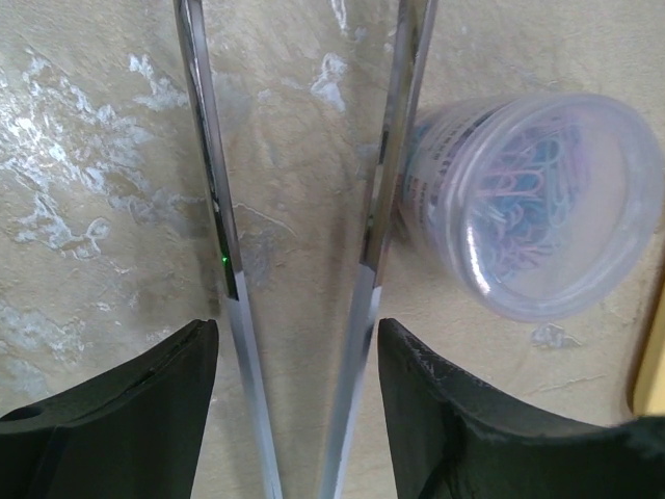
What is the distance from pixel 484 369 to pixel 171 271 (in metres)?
0.136

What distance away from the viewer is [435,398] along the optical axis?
0.273 ft

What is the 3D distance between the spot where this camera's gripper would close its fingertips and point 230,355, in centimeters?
3.2

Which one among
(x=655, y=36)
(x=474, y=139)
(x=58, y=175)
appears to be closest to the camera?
(x=474, y=139)

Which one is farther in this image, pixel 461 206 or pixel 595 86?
pixel 595 86

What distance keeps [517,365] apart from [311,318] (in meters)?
0.099

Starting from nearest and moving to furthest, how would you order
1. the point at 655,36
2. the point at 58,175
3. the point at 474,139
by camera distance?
the point at 474,139 < the point at 58,175 < the point at 655,36

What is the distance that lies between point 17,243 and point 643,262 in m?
0.242

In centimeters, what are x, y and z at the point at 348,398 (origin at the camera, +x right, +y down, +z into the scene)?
(0.6, 6.0, 17.8)

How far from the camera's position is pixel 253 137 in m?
0.141

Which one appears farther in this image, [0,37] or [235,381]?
[235,381]

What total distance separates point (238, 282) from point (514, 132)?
0.320 ft

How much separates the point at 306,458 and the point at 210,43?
0.528 feet

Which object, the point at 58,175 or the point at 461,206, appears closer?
the point at 461,206

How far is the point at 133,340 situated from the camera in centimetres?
15.2

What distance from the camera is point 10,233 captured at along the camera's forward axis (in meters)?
0.132

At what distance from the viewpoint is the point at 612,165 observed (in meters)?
0.120

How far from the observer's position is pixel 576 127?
11.7 centimetres

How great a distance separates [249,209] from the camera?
148 millimetres

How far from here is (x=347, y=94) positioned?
14.3 centimetres

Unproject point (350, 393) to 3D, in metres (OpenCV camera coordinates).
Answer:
(0.007, 0.057, 0.177)

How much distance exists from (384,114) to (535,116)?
0.055 metres

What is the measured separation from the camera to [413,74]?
0.146 meters

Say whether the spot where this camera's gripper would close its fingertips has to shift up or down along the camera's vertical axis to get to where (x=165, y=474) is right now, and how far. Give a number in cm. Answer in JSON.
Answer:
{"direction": "down", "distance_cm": 2.2}

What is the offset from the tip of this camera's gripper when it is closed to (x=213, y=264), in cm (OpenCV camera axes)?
(-2.8, -2.1, 0.3)

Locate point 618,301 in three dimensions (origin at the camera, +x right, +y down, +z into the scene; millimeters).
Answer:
(128, 24, 202)

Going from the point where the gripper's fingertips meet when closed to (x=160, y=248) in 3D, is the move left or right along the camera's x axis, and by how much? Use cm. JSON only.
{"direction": "left", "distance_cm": 4.4}
